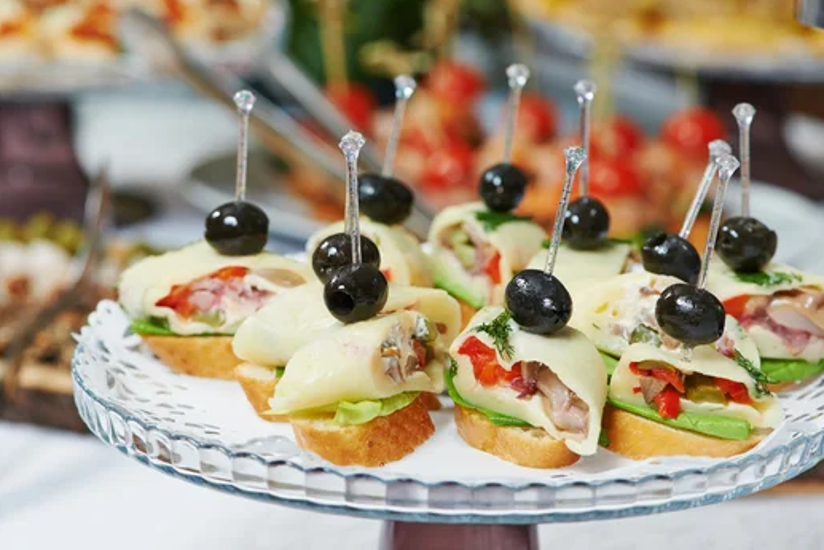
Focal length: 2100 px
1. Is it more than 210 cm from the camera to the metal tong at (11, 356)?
no
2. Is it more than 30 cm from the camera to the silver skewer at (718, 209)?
yes
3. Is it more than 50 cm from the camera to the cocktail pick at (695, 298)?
yes
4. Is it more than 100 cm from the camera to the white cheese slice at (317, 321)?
no
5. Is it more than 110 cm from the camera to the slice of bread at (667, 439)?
no
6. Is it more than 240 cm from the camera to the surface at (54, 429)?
no
